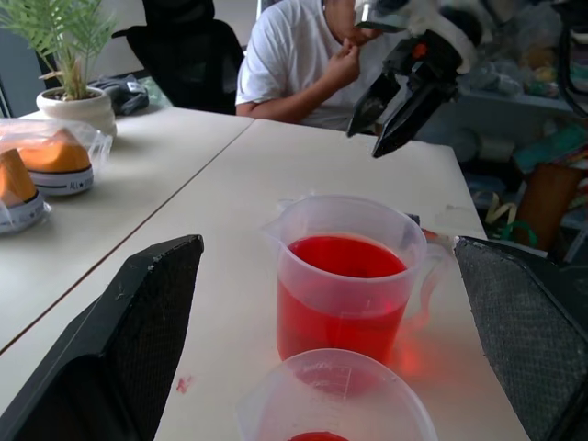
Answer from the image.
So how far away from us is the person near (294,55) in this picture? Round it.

36 inches

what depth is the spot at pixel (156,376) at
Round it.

3 inches

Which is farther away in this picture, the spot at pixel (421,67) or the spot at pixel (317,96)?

the spot at pixel (317,96)

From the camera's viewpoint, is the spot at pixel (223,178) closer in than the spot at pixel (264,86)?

yes

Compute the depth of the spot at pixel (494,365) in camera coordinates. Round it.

3 inches

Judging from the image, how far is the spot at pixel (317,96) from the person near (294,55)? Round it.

5 inches

